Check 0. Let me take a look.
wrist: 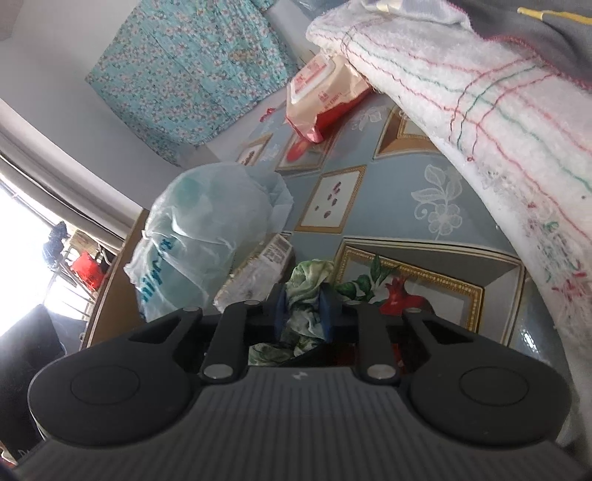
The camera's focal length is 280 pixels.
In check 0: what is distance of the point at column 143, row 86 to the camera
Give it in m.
1.53 m.
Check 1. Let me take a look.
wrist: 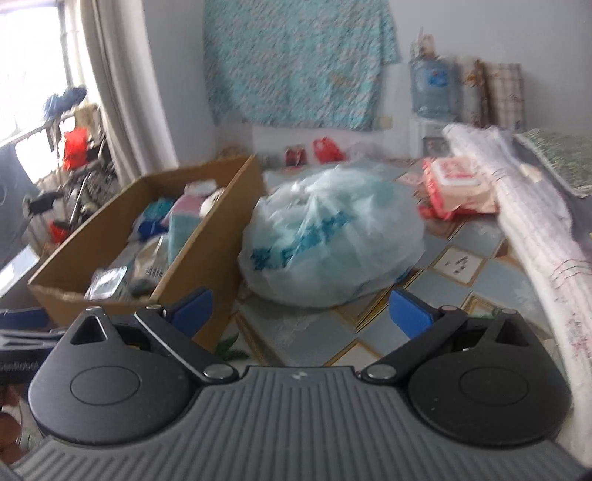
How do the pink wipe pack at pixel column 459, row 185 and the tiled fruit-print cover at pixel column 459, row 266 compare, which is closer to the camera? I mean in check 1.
The tiled fruit-print cover.
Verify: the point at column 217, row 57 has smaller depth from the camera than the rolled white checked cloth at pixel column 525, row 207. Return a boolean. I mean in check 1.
False
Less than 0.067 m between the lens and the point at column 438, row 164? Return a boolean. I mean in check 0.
False
